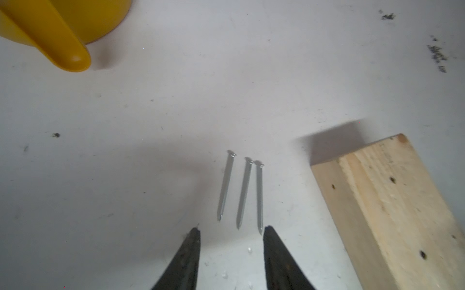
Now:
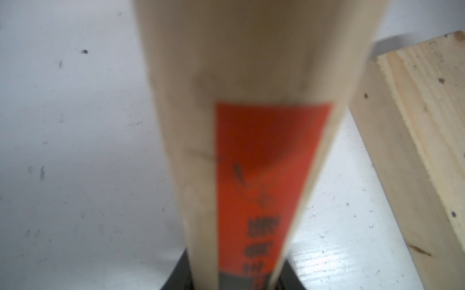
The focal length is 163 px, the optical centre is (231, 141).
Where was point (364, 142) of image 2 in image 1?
[336, 226]
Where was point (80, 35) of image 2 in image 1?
[53, 116]
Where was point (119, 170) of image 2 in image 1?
[81, 274]
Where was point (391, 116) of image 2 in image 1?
[356, 213]
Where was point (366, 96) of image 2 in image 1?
[333, 187]
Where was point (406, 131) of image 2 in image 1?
[370, 231]
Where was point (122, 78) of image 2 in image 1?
[95, 164]
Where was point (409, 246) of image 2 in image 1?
out of view
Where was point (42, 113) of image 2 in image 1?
out of view
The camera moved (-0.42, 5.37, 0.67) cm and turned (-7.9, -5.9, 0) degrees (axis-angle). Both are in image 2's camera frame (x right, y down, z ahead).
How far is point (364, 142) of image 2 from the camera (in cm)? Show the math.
Match in image 1: (336, 226)
Lens distortion: small, but non-square pixels can throw off triangulation
Estimated depth ≈ 14.8 cm
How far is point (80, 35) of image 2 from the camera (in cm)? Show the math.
Match in image 1: (53, 116)
Lens distortion: small, but non-square pixels can throw off triangulation
Estimated depth ≈ 16.1 cm
